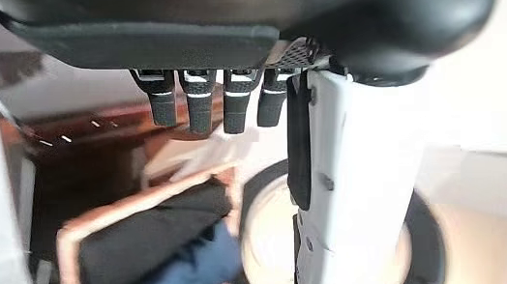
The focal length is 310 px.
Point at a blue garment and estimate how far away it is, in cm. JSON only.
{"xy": [205, 264], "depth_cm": 40.4}
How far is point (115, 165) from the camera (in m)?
0.37
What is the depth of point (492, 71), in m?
1.30
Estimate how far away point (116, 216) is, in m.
0.33
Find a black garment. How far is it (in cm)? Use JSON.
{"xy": [128, 249], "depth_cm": 33.9}
